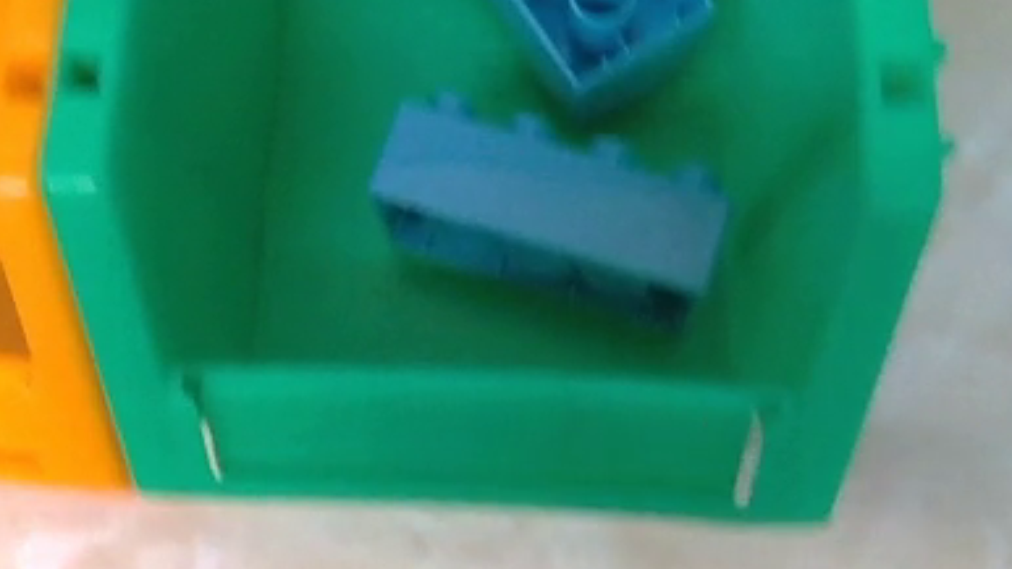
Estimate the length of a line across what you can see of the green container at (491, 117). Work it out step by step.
Physical span: about 12.2 cm
Endpoints: (51, 117), (937, 117)
Span in the image = 937 - 51 = 886 px
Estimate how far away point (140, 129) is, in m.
0.157
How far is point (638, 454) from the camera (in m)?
0.170
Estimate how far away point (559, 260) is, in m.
0.192
